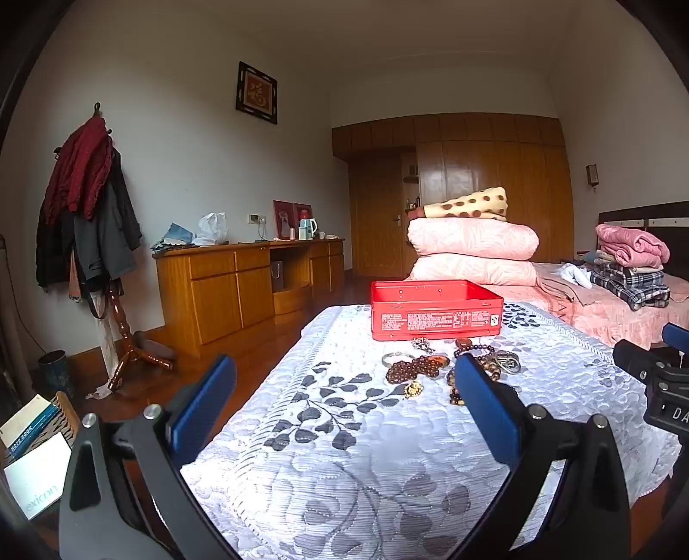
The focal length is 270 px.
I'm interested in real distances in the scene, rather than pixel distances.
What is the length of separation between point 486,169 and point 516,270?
109.87 inches

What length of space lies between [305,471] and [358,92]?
4790 mm

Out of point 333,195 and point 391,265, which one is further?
point 391,265

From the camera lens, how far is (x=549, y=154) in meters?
2.619

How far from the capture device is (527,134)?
2704 millimetres

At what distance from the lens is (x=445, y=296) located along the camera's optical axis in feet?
2.140

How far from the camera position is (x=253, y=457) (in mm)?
183

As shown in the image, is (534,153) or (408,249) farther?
(408,249)

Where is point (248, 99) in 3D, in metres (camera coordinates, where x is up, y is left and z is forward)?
(1.961, 1.048, 2.189)

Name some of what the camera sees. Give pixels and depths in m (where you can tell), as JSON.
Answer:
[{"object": "wooden cabinet", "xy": [250, 284], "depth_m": 1.877}, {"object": "coat rack", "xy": [118, 319]}, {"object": "open red tin box", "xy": [436, 310], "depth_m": 0.434}]

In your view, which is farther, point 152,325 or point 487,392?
point 152,325

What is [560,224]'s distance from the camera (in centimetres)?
274.4

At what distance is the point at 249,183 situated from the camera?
7.921 ft

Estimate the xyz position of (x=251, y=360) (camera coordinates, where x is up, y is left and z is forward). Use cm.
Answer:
(-47.2, 58.1, 149.9)

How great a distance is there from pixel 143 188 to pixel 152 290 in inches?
29.40

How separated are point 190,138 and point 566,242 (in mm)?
4562

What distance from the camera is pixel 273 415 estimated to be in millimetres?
244

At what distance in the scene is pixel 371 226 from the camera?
442.9 cm
